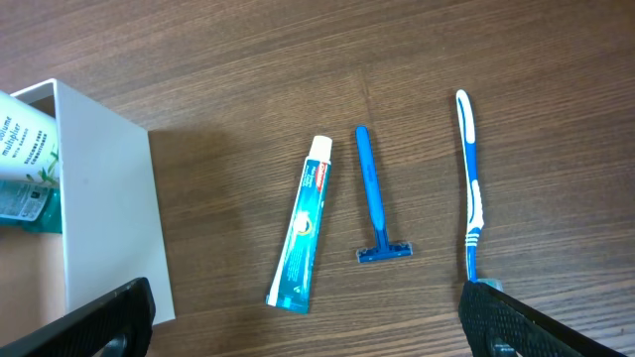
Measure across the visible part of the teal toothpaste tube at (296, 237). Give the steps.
True span ≈ 14.0 cm
Opposite edges: (286, 308), (312, 140)
Span in pixels = √((312 − 286)² + (308 − 140)²) = 170 px
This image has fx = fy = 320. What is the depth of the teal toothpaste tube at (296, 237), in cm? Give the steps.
Distance = focal length × true span / span in pixels = 320 × 14.0 / 170 = 26.4 cm
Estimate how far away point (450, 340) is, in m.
0.237
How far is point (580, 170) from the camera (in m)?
0.249
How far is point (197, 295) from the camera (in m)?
0.277
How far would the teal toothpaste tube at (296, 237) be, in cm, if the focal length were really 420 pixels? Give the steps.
Distance = focal length × true span / span in pixels = 420 × 14.0 / 170 = 34.6 cm
